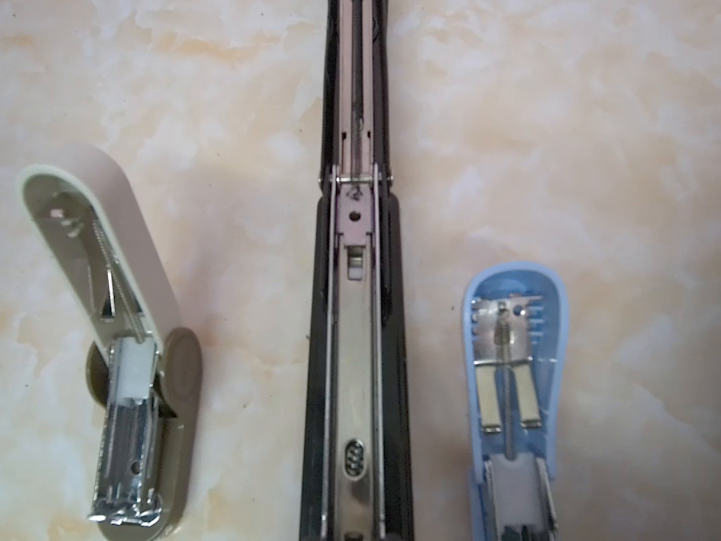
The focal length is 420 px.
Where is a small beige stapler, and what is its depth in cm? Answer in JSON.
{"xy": [75, 191], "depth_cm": 10.2}
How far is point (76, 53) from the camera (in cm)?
20.5
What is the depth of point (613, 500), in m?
0.132
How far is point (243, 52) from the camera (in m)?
0.195
